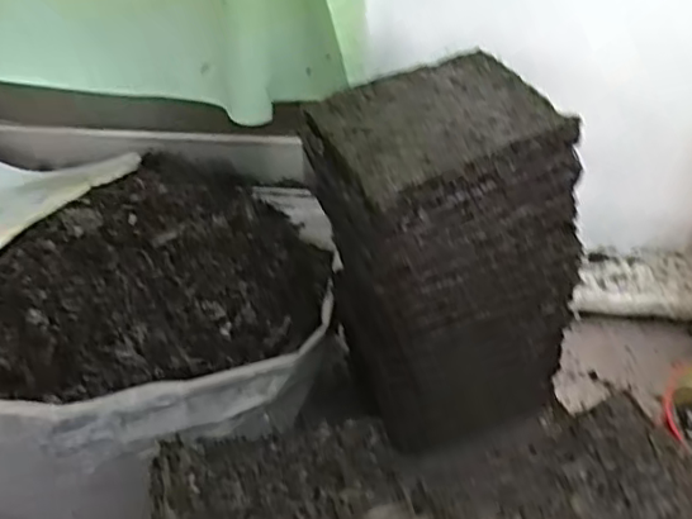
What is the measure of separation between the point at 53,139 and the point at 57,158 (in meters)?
0.05

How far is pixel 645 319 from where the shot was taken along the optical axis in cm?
101.2

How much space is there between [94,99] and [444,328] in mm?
621

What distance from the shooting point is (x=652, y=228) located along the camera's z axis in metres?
1.07

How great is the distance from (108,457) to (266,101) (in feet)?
1.70

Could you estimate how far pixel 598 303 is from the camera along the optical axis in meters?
1.00

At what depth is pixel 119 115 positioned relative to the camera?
41.17 inches

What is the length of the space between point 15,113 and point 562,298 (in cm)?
81.5

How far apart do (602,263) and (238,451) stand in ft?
2.13

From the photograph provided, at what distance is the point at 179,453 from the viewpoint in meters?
0.62

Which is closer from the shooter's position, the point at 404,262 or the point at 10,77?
the point at 404,262

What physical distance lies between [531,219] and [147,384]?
1.307ft

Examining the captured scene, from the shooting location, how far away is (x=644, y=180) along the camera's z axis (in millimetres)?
1035

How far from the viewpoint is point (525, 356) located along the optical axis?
2.554 feet

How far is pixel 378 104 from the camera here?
27.52 inches

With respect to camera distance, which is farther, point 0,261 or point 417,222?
point 0,261

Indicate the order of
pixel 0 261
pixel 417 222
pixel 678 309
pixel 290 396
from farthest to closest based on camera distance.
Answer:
pixel 678 309 → pixel 290 396 → pixel 0 261 → pixel 417 222

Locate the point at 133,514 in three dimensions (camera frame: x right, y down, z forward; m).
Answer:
(-0.212, 0.255, 0.724)

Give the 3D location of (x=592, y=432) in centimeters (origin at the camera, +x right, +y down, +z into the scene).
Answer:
(20.0, 14.0, 58.8)

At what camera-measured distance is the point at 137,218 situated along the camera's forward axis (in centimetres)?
81.7

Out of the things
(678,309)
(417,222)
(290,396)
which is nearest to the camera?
(417,222)

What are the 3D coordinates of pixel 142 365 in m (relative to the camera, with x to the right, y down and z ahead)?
(-0.205, 0.107, 0.731)

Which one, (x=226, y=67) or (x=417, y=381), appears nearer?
(x=417, y=381)
